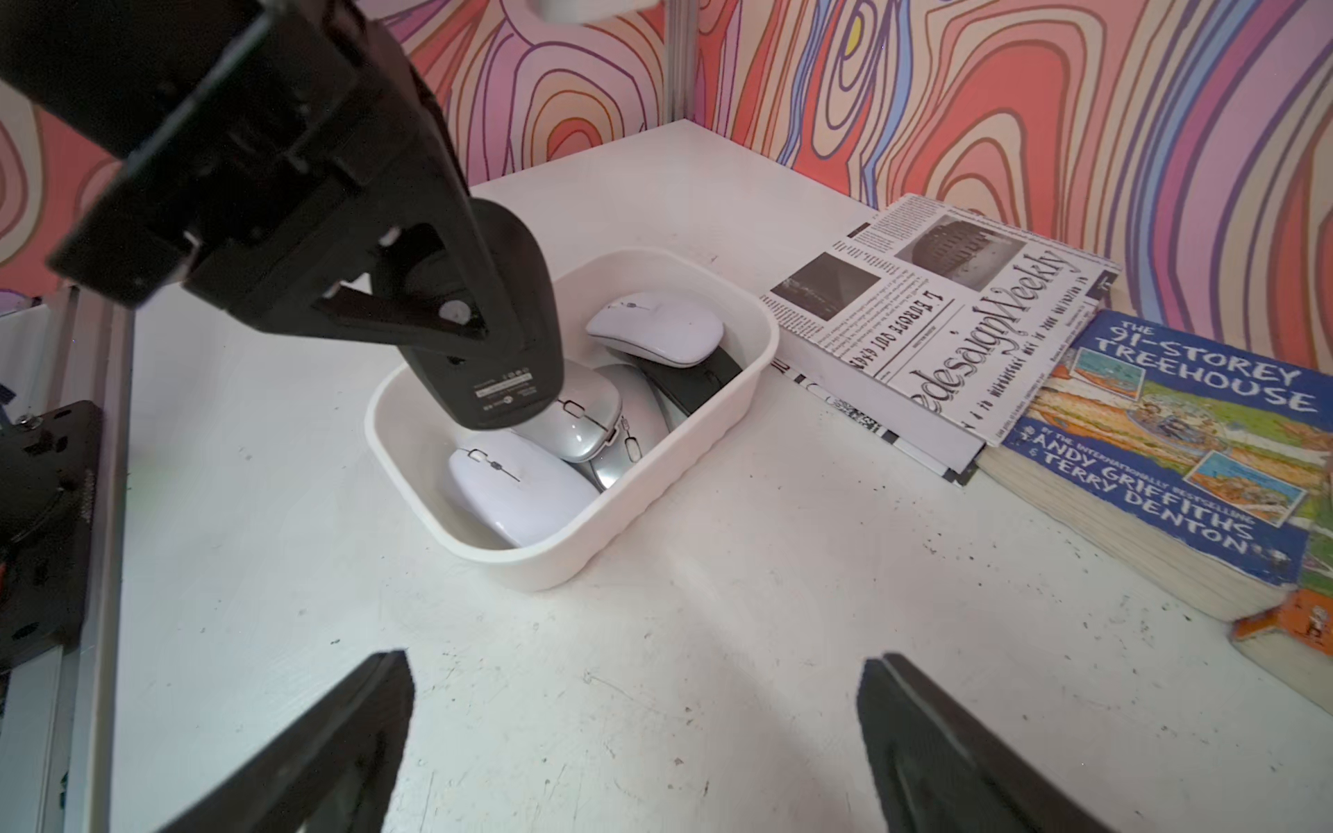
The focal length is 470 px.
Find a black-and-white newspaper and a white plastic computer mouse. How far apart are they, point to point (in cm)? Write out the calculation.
Black-and-white newspaper: pixel (941, 299), depth: about 36.2 cm
White plastic computer mouse: pixel (664, 327), depth: about 34.3 cm
Difference across the image: about 21.8 cm
Depth difference = 36.2 - 34.3 = 1.9 cm
Distance = sqrt(difference across the image^2 + depth difference^2) = sqrt(21.8^2 + 1.9^2) = 21.9 cm
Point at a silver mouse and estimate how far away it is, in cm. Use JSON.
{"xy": [641, 426], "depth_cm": 31.1}
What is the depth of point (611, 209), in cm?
54.7
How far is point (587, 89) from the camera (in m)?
0.665
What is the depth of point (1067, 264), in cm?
38.2
